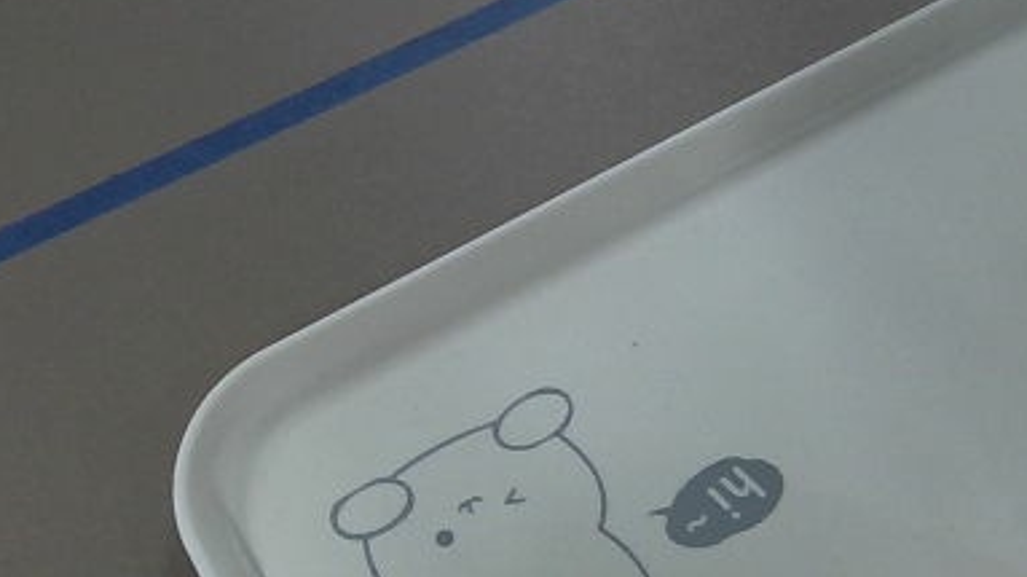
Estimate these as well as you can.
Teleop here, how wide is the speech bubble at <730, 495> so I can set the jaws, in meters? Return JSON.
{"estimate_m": 0.015}
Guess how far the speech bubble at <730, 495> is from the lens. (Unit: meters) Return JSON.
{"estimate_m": 0.267}
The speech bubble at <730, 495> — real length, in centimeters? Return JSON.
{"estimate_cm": 2.8}
